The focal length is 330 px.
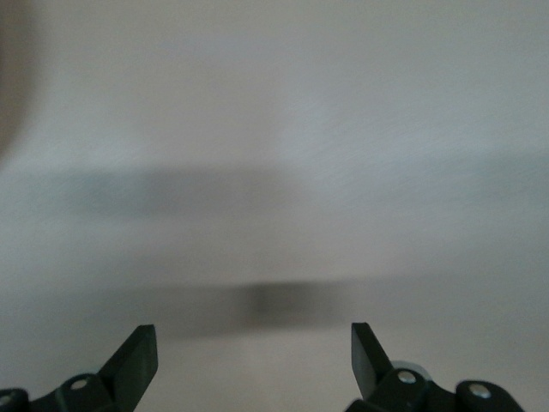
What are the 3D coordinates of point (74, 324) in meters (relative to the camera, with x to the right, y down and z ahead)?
(-0.133, 0.077, 0.215)

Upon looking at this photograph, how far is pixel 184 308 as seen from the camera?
215mm

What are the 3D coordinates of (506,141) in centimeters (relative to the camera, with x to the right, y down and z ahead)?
(14.6, -4.2, 20.9)

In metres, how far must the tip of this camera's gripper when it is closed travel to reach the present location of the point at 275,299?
0.053

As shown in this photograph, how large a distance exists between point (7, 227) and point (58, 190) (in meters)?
0.041

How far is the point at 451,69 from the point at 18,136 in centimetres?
27.3

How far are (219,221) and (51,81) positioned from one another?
0.440 ft

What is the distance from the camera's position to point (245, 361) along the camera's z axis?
0.219m

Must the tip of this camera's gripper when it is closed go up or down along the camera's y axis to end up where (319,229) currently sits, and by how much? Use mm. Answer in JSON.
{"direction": "up", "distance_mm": 46}

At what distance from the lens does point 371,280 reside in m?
0.215

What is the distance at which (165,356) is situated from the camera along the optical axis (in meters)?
0.218

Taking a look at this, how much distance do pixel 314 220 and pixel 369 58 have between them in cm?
10.5

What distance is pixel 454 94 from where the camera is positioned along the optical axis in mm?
206

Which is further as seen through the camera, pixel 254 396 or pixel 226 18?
pixel 254 396

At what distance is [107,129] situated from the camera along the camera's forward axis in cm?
20.5

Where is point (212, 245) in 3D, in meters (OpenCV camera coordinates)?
(-0.041, 0.024, 0.212)

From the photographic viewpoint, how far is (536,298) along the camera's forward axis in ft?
0.716

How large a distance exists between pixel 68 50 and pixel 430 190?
241mm

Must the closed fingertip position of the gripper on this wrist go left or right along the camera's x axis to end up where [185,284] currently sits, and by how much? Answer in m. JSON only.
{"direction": "left", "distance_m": 0.048}

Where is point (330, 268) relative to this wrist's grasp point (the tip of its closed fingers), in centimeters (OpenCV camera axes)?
(4.6, -2.0, 5.1)

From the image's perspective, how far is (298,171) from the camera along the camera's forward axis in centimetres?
20.9

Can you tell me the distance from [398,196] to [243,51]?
132mm

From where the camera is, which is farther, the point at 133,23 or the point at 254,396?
the point at 254,396

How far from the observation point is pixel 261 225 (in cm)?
21.1
